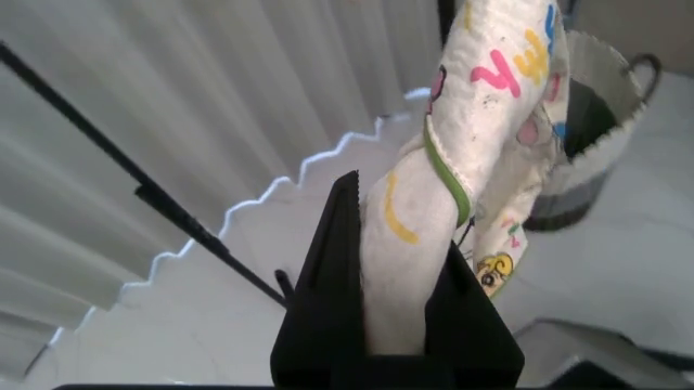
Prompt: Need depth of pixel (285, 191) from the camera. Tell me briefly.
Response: Estimated at 154 cm.

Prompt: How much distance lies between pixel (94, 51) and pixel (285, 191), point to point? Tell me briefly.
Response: Looks like 82 cm.

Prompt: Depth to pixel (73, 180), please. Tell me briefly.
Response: Close to 113 cm.

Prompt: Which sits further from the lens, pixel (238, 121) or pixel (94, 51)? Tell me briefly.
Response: Pixel (238, 121) is farther.

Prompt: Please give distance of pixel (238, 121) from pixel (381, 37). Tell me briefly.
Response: Somewhere around 64 cm.

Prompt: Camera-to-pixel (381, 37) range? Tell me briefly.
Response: Roughly 136 cm.

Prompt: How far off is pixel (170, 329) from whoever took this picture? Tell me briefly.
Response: I'd say 129 cm.

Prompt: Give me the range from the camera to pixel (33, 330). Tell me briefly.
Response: Pixel (33, 330) sits about 135 cm away.

